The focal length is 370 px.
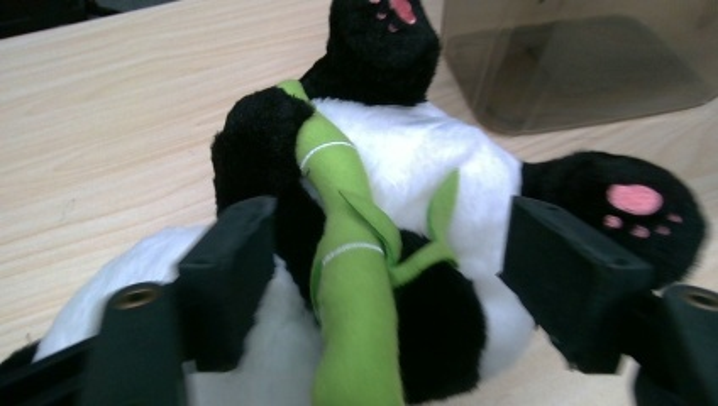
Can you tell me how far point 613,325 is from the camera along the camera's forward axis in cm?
6.6

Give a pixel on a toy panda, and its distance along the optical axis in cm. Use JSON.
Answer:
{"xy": [407, 170], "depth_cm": 12.8}

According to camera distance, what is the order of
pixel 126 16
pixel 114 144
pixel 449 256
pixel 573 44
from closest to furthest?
pixel 449 256 < pixel 573 44 < pixel 114 144 < pixel 126 16

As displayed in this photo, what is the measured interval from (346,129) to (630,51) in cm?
19.0

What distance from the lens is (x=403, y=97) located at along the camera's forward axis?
0.490 feet

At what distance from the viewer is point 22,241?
22.9cm

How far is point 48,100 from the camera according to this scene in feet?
0.963

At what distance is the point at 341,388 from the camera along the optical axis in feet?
0.240

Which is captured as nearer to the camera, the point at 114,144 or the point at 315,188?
the point at 315,188

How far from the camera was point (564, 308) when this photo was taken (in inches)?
2.87

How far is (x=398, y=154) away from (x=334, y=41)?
0.051 metres

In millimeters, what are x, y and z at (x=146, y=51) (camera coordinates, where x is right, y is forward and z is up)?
(-190, 325, 135)

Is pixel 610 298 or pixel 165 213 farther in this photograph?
pixel 165 213

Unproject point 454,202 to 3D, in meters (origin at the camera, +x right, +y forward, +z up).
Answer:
(0.032, 0.121, 0.000)

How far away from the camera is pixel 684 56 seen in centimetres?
22.8

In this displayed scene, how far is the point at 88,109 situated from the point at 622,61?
1.243 feet

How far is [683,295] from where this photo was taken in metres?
0.062

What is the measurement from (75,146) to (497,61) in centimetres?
30.1
